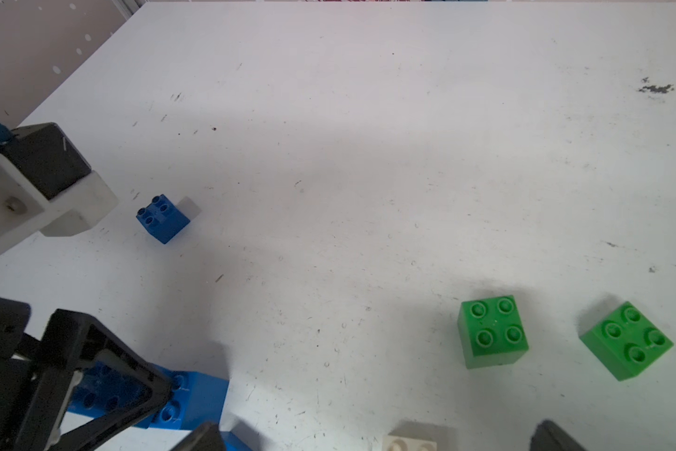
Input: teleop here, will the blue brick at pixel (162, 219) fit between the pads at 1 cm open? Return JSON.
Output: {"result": false}
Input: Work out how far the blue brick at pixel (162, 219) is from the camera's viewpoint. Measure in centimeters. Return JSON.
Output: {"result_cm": 29.5}
